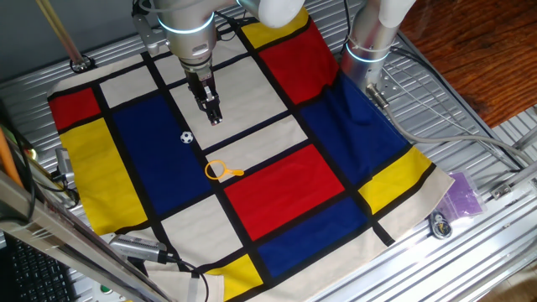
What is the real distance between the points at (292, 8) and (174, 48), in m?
0.23
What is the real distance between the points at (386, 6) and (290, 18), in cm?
34.8
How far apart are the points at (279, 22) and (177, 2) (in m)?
0.17
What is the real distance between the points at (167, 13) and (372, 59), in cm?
62.7
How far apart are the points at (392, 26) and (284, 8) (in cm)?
45.5
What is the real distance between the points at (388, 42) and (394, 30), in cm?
3.8
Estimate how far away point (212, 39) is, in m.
0.73
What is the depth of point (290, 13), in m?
0.65
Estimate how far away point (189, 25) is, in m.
0.67
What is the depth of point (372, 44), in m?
1.02
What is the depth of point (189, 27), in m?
0.67
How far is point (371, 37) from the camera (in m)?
1.00
